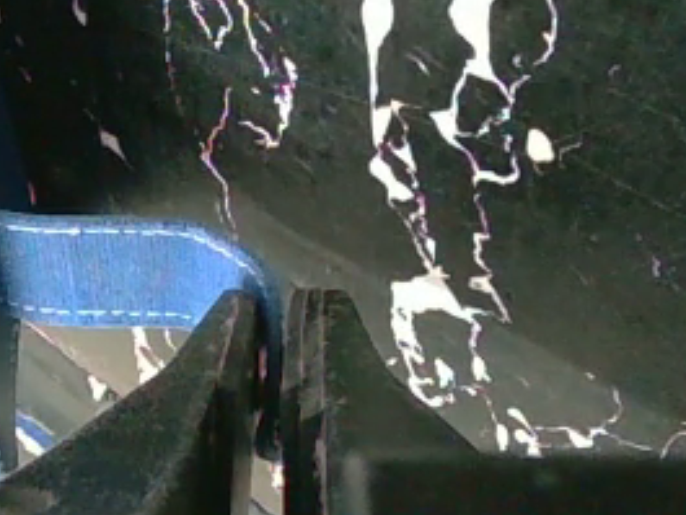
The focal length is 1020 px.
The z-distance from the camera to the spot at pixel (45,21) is 18.6 cm.
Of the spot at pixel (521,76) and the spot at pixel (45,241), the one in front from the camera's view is the spot at pixel (521,76).
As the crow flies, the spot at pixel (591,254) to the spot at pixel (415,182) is 2.8 cm.
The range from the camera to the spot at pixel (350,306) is 13.1 cm.
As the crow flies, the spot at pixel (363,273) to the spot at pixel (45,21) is 7.7 cm.
